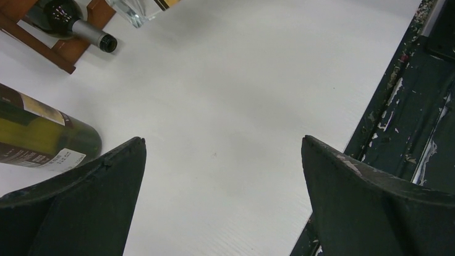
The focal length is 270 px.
> What is the remaining forward travel for the fingers to reach the reddish-brown rack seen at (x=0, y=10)?
roughly 222 millimetres
> Which side of the fingers is the reddish-brown rack on, and how far over?
left: 274 millimetres
